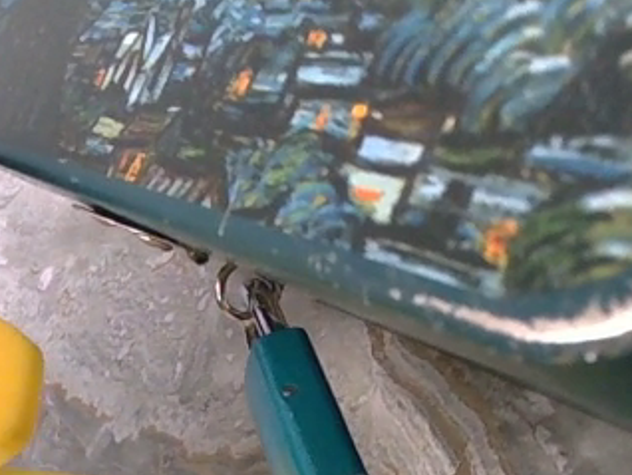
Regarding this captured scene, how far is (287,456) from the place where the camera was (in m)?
0.093

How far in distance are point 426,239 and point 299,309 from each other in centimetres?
13.2

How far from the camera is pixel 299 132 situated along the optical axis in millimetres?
63

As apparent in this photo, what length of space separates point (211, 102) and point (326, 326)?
10.0cm

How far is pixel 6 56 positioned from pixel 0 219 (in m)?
0.246

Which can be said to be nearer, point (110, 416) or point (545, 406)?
point (545, 406)

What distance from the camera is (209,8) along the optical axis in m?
0.082

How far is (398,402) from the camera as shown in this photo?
145 mm

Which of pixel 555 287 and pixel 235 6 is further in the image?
pixel 235 6

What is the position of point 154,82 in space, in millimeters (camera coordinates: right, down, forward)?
(-17, -16, 87)

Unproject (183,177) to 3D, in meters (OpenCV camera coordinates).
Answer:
(-0.012, -0.005, 0.074)

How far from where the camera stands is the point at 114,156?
9.0 cm

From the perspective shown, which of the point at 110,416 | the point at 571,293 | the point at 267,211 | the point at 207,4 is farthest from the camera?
the point at 110,416

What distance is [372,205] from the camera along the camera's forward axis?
0.053 meters

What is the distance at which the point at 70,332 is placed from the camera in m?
0.266

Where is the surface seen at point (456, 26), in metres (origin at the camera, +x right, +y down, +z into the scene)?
(0.010, -0.014, 0.054)

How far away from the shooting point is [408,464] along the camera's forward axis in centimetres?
13.7

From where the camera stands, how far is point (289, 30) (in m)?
0.069

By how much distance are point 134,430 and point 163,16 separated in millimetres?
146

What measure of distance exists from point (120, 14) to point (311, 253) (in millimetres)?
58

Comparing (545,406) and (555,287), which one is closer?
(555,287)

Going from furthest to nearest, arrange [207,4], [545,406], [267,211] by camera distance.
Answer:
1. [545,406]
2. [207,4]
3. [267,211]
